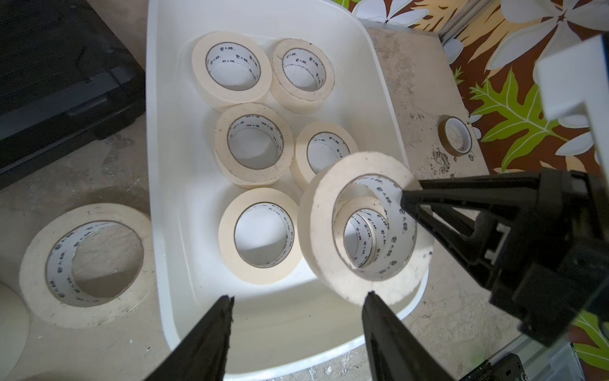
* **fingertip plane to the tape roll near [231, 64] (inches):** 13.8
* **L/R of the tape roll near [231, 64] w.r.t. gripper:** left
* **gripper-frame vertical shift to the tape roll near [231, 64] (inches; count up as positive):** 3.9
